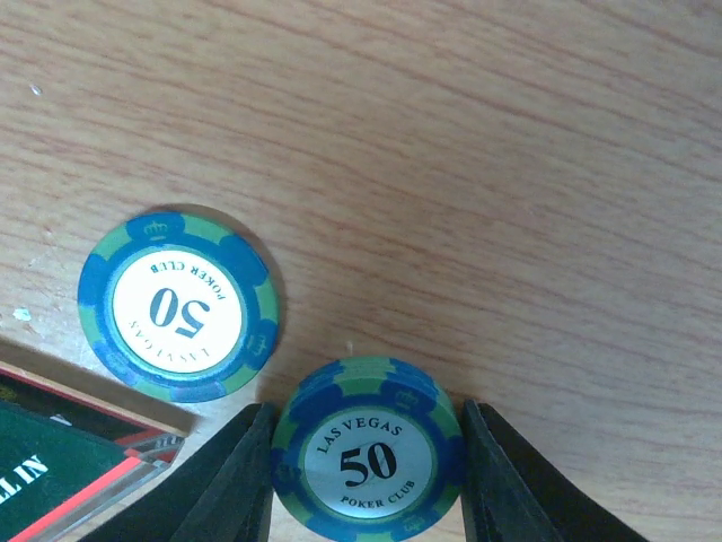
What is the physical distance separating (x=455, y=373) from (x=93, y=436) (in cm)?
7.8

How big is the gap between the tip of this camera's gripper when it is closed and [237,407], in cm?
2.8

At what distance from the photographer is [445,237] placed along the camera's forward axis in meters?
0.09

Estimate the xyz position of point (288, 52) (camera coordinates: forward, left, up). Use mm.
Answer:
(78, 13, 38)

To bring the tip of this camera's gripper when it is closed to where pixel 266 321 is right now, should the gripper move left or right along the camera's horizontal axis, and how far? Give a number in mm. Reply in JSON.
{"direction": "left", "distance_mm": 20}

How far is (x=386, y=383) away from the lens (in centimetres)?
8.3

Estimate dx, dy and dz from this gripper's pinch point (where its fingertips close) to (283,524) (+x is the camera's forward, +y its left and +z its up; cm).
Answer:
(0.8, 1.9, -2.6)

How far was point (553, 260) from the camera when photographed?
87mm

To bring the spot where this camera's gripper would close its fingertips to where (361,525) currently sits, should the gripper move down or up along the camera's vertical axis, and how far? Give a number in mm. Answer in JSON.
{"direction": "down", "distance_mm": 18}

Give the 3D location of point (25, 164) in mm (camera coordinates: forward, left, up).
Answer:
(83, 64, 20)

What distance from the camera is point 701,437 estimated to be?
0.10 metres

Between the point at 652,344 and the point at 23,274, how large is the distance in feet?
0.43

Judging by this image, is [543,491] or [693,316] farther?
[693,316]

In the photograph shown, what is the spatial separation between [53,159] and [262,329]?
0.166ft

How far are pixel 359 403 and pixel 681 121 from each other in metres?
0.08

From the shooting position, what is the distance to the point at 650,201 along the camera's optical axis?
8.4 cm

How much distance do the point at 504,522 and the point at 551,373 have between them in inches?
1.27

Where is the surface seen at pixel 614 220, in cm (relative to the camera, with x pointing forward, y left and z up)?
(8.5, -4.9, 1.0)

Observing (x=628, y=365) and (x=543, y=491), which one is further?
(x=628, y=365)

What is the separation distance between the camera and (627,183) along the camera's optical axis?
0.272ft

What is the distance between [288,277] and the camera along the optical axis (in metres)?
0.09

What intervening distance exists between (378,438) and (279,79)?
6.9cm

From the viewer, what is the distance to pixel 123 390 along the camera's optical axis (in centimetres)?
9.5

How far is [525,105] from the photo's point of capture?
8.0cm

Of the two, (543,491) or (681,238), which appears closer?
(543,491)
